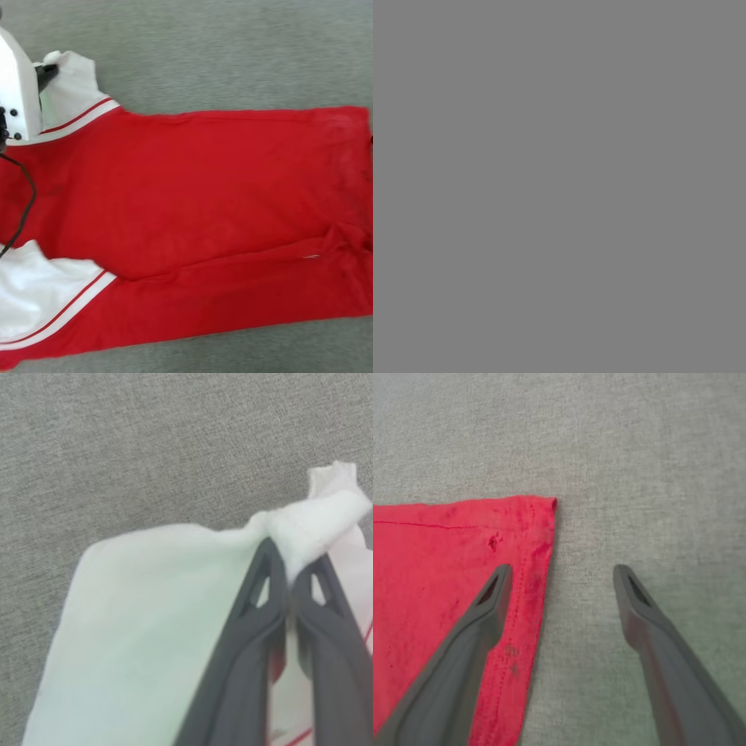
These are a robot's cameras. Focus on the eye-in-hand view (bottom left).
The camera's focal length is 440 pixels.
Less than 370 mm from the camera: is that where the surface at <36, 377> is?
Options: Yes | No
Yes
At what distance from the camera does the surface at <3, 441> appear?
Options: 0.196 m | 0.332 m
0.196 m
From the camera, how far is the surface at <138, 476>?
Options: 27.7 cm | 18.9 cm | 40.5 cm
18.9 cm
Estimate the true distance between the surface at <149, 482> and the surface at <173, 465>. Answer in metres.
0.013 m
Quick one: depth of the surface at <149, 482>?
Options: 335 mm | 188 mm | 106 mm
188 mm
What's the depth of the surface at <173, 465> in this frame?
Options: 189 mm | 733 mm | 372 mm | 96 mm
189 mm
